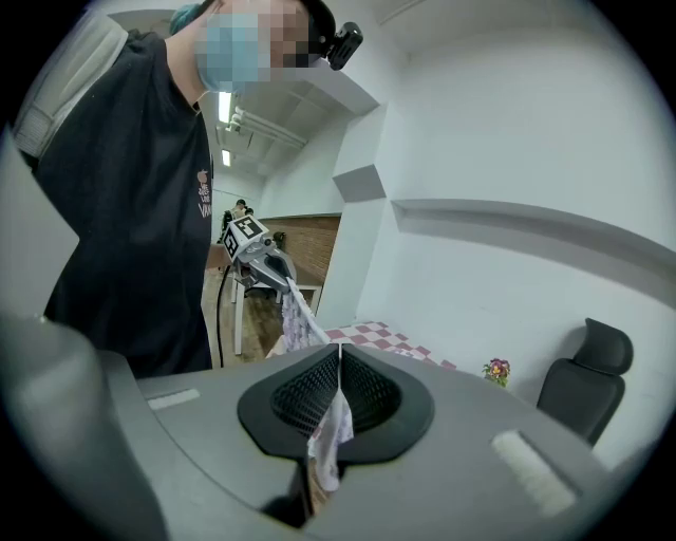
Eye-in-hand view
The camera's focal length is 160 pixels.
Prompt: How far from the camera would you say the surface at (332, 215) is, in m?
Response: I'd estimate 1.783 meters.

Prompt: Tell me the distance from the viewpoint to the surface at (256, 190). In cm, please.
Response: I'd say 461.8 centimeters.

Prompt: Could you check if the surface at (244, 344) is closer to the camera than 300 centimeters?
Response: Yes

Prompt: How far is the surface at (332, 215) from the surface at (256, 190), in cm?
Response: I get 434.6 centimeters.

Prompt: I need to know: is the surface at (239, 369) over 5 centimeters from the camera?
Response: Yes

